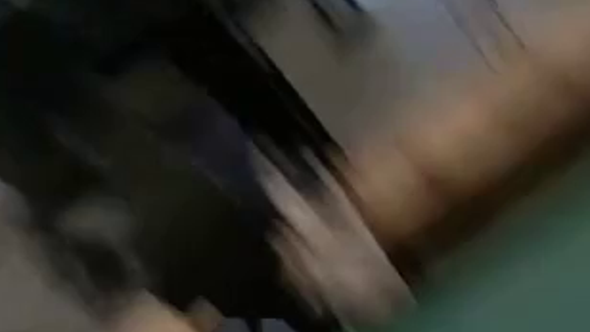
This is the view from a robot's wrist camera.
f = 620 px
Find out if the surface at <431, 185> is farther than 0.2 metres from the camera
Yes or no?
yes

